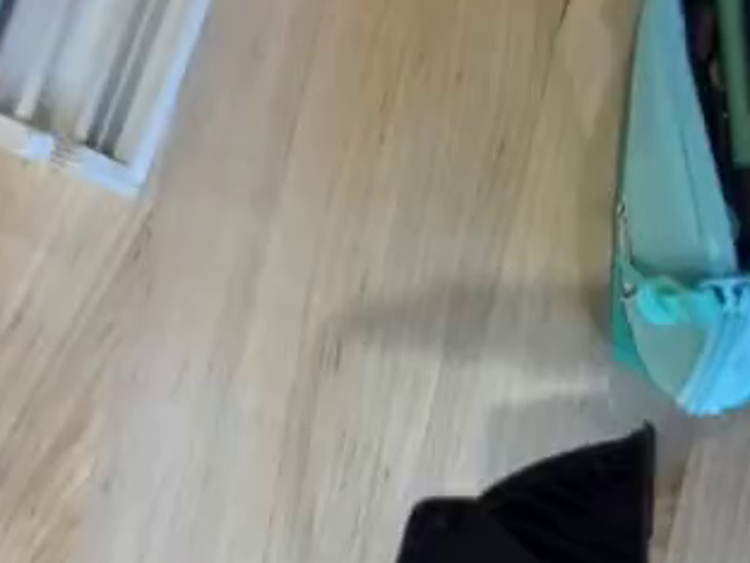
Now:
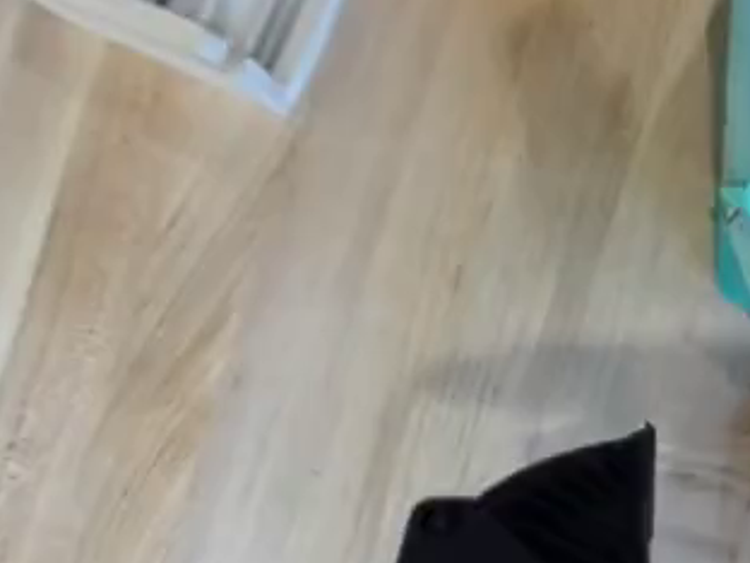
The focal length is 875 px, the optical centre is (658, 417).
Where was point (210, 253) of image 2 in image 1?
[64, 349]
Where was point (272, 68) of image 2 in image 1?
[112, 150]
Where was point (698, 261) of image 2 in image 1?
[590, 321]
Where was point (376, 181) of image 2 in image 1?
[240, 259]
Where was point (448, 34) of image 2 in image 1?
[305, 96]
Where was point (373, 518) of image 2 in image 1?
out of view
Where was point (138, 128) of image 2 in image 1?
out of view
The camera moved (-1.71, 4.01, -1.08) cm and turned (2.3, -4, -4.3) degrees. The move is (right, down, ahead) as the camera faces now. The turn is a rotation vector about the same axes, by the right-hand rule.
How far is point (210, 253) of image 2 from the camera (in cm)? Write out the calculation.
Match in image 1: (64, 349)
Lens distortion: small
Corrected for the turn = (64, 349) rotated by (-2.3, 4, 4.3) degrees = (156, 346)
Shift in y = 346 - 253 = 93 px
Pixels from centre = 346 - 417 = -71 px
Depth = (focal length * move down - pixels from centre * move ahead) / shift = (875 * 4.01 - (-71) * (-1.08)) / 93 = (3508.75 - 76.68) / 93 = 3432.07 / 93 = 36.9 cm
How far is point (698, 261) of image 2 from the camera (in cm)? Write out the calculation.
Match in image 1: (590, 321)
Lens distortion: small
Corrected for the turn = (590, 321) rotated by (-2.3, 4, 4.3) degrees = (657, 354)
Shift in y = 354 - 261 = 93 px
Pixels from centre = 354 - 417 = -63 px
Depth = (focal length * move down - pixels from centre * move ahead) / shift = (875 * 4.01 - (-63) * (-1.08)) / 93 = (3508.75 - 68.04) / 93 = 3440.71 / 93 = 37.0 cm
